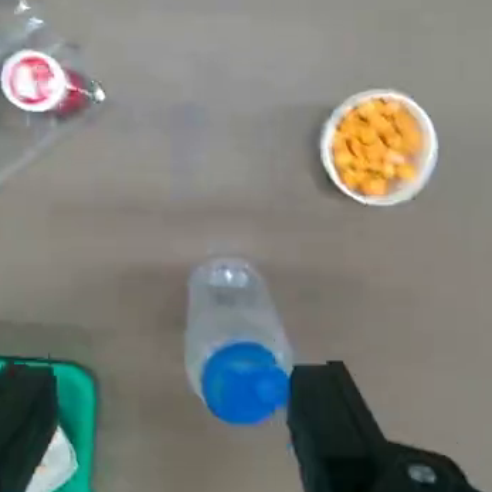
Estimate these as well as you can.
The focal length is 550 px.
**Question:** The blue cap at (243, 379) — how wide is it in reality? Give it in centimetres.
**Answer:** My estimate is 6.0 cm.

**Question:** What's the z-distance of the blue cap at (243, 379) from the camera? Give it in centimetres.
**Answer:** Around 40.4 cm.

